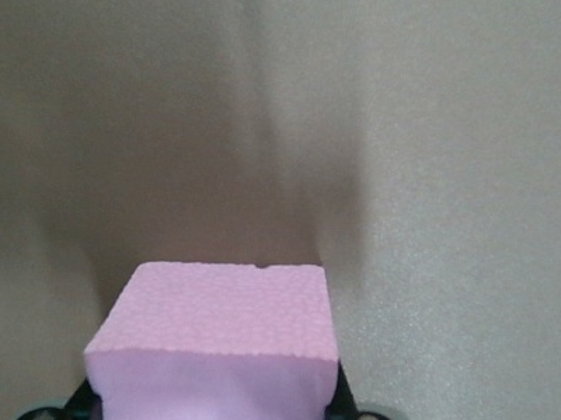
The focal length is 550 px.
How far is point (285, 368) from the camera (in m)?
0.120
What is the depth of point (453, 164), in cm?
17.0
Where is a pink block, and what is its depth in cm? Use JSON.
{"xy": [211, 361], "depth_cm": 12.0}
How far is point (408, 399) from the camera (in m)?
0.184
